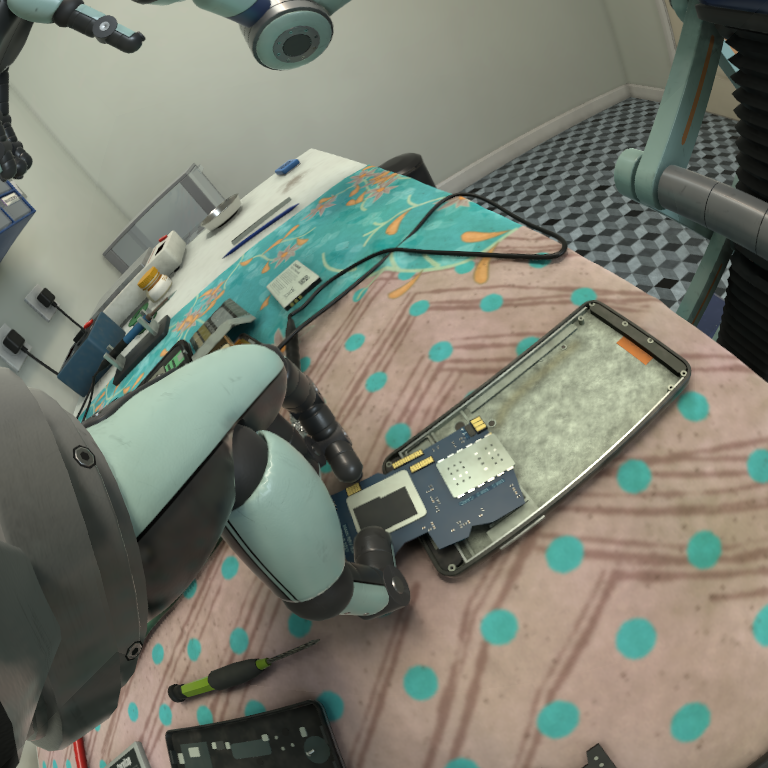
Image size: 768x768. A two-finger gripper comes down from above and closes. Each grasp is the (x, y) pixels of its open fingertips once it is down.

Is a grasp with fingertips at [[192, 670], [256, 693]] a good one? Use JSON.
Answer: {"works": false, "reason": "slips"}

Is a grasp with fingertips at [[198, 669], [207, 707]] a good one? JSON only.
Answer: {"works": true}

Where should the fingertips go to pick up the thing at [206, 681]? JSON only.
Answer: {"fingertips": [[234, 646], [248, 704]]}

